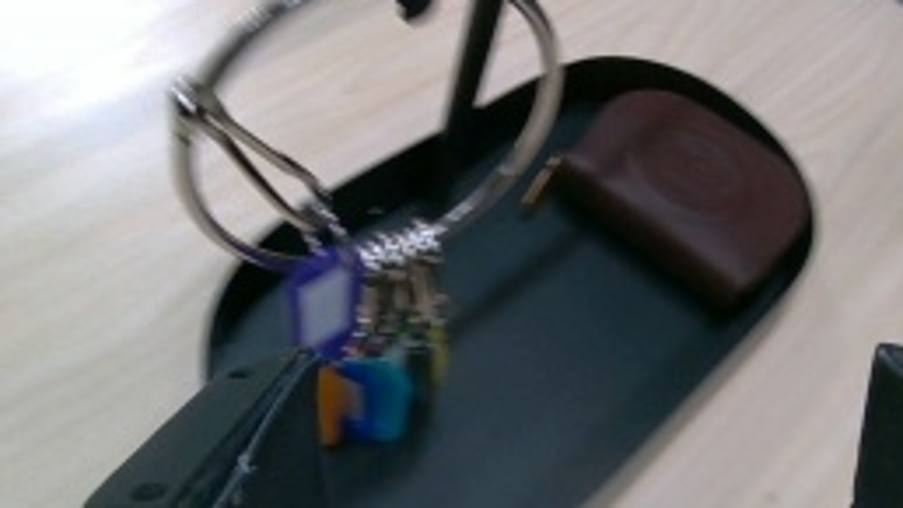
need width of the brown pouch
The real width of the brown pouch is roughly 105 millimeters.
